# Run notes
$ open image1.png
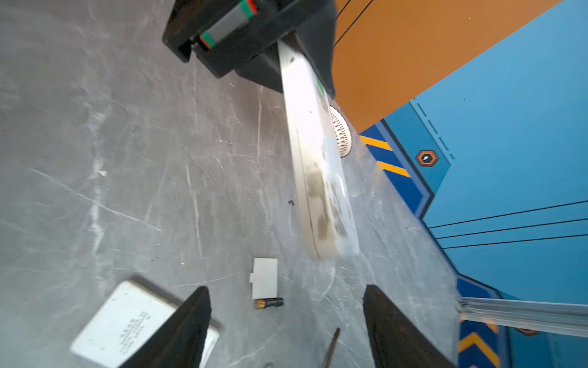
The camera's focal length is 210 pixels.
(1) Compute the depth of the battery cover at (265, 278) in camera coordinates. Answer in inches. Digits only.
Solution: 11.9
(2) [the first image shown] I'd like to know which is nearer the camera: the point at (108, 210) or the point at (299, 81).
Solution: point at (299, 81)
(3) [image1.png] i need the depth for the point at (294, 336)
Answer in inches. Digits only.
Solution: 11.9
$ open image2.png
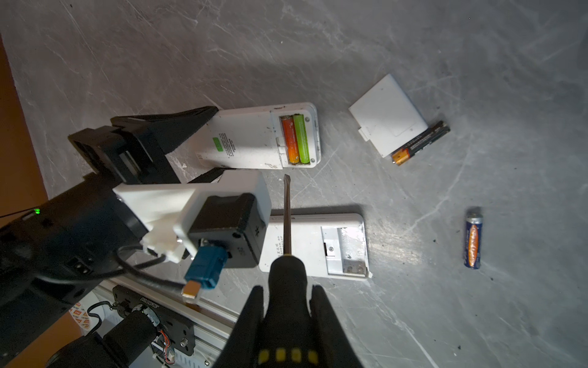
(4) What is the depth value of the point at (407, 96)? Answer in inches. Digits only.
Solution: 6.3
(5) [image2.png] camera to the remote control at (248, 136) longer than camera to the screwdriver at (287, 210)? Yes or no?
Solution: yes
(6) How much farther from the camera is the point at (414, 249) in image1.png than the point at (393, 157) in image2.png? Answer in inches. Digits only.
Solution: 14.7
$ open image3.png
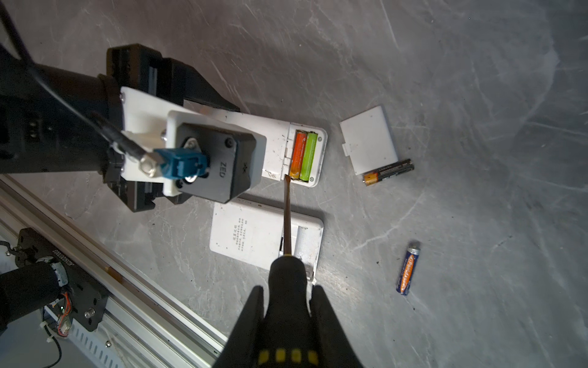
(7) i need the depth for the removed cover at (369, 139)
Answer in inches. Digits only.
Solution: 7.5
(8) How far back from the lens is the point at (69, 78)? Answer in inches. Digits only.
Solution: 4.6
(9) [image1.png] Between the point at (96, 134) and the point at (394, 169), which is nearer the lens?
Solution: point at (96, 134)
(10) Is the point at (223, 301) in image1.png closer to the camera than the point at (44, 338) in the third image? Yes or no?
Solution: yes
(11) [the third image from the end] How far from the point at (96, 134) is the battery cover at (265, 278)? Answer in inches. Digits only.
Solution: 10.9
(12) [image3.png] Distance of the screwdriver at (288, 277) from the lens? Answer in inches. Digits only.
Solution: 3.4
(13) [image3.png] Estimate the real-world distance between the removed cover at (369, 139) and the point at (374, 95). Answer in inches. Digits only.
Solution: 1.6
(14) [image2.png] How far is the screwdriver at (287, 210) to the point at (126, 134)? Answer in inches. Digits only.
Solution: 4.5
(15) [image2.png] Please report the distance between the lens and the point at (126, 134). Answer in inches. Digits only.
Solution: 5.2
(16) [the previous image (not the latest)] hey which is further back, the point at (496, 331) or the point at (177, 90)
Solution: point at (177, 90)
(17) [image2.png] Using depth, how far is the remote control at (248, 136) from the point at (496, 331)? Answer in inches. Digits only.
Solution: 10.8
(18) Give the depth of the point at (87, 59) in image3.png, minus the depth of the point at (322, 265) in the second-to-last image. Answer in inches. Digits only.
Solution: 3.0
